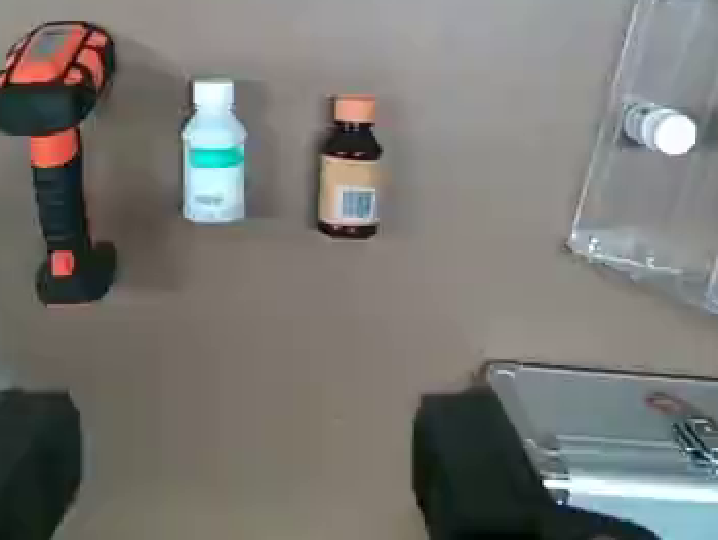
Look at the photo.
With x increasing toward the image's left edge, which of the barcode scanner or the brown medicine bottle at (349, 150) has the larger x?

the barcode scanner

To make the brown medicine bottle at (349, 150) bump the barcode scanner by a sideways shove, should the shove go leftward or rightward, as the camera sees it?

leftward

